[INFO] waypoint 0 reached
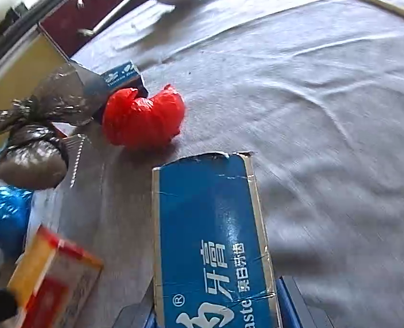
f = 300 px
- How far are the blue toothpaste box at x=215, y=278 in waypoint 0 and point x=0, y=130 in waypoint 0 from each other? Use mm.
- ~229 millimeters
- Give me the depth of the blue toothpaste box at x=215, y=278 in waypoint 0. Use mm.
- ~92 millimeters
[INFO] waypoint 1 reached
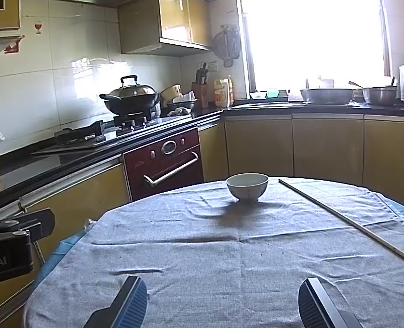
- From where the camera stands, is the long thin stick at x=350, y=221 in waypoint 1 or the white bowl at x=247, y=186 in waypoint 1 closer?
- the long thin stick
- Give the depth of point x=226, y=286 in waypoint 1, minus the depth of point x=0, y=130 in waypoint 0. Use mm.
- 235 millimeters
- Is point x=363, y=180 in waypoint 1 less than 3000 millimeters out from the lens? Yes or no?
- yes
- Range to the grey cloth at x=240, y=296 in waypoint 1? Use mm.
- ~418 millimeters
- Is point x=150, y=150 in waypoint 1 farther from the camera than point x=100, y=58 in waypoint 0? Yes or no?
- yes
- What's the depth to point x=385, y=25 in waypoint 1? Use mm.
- ~1738 millimeters
